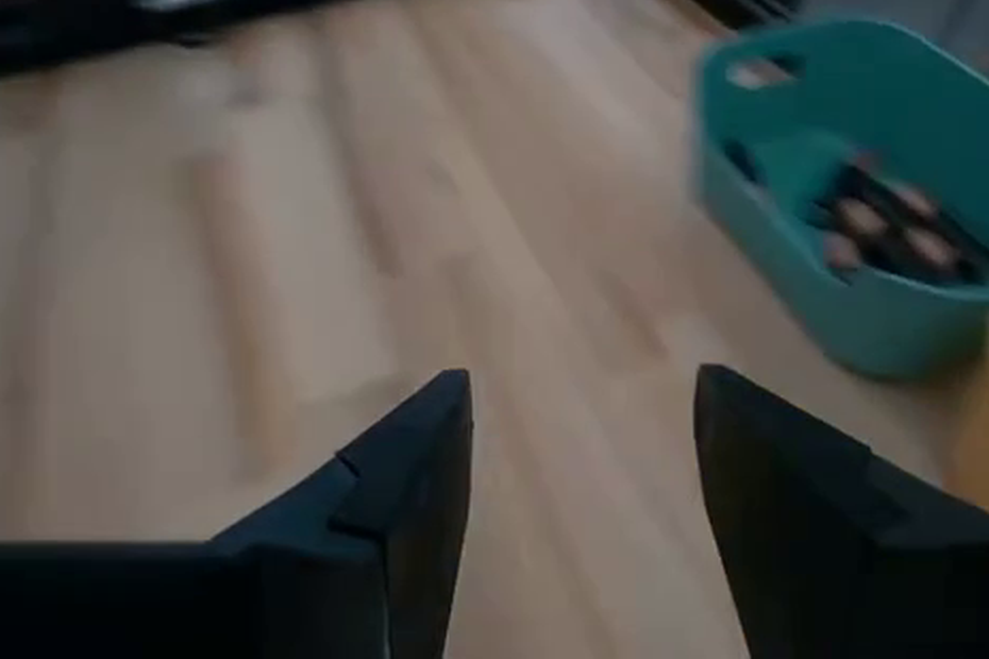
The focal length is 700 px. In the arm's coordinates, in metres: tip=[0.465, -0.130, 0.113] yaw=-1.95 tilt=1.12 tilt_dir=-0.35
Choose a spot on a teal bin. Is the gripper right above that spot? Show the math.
Teal bin: at (926, 213)
Spot straight below the gripper: (569, 634)
Offset right in the image ≈ 0.156 m
Offset up in the image ≈ 0.155 m
Image right, in the arm's axes = (cos(yaw), sin(yaw)) = (cos(-1.95), sin(-1.95)) = (-0.370, -0.929)
Image up, in the arm's axes = (-sin(yaw), cos(yaw)) = (0.929, -0.370)
Move = offset right × image right + offset up × image up = 0.156 × (-0.370, -0.929) + 0.155 × (0.929, -0.370) = (0.086, -0.202) m
New position = tip + move = (0.465, -0.130) + (0.086, -0.202) = (0.551, -0.332) m
Length of the move = √(0.086² + (-0.202)²) = 0.220 m
Lined up (within 0.02 m)? 0.220 ≥ 0.02, so no
